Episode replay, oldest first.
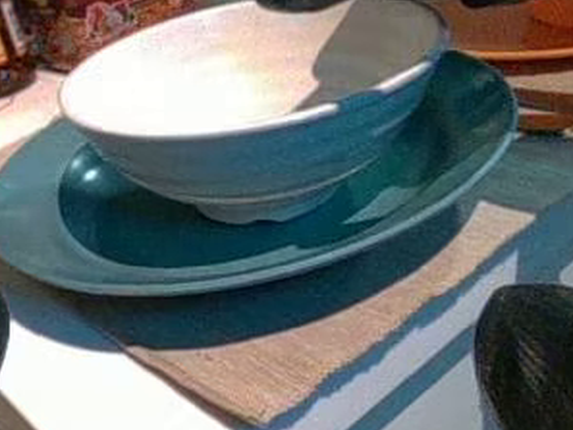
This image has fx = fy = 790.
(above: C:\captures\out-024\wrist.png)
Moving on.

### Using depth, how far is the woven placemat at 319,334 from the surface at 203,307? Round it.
5 cm

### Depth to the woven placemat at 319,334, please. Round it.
Estimated at 27 cm.

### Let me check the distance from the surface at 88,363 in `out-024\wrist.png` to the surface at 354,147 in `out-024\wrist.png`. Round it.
approx 12 cm

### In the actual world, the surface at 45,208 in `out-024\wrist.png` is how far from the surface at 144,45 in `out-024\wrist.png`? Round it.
Roughly 9 cm.

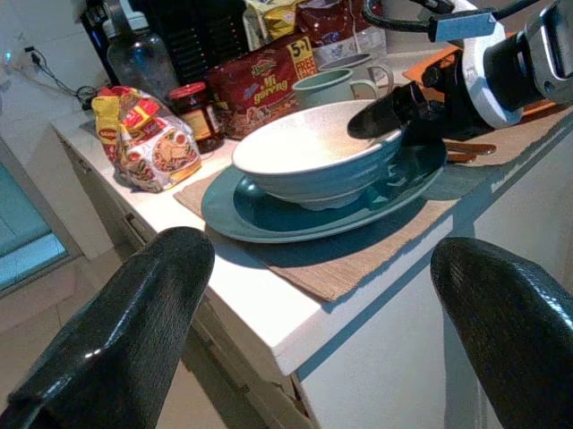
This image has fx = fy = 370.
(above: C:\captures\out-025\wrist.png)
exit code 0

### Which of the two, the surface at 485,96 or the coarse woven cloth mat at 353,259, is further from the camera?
My answer is the coarse woven cloth mat at 353,259.

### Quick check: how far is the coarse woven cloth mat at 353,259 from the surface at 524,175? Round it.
My estimate is 28 cm.

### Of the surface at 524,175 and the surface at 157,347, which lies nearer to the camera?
The surface at 157,347 sits closer.

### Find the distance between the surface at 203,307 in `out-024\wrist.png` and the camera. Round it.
About 30 cm from the camera.

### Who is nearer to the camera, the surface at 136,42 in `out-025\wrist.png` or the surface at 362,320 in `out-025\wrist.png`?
Closer: the surface at 362,320 in `out-025\wrist.png`

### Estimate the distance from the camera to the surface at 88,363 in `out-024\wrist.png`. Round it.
The depth is 28 cm.

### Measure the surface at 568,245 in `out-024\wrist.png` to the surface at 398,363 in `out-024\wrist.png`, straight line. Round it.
roughly 13 cm

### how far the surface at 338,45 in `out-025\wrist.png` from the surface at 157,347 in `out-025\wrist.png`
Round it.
64 cm

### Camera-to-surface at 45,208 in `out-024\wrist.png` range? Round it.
I'd say 35 cm.

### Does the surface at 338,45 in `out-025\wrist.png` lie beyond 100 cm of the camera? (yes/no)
No

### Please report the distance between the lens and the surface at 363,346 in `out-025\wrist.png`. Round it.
About 32 cm.

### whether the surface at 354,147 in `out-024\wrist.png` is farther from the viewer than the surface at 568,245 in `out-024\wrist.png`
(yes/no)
No

